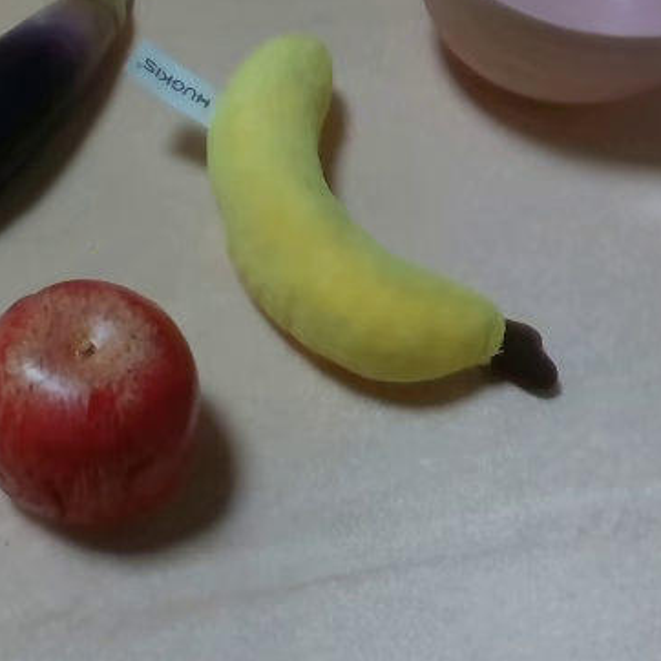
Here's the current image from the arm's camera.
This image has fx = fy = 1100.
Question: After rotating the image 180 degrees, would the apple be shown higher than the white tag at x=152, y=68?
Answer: yes

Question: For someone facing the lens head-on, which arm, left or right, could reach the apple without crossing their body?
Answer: right

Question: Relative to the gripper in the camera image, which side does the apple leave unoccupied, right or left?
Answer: right

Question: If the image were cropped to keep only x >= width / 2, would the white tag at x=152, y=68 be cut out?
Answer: yes

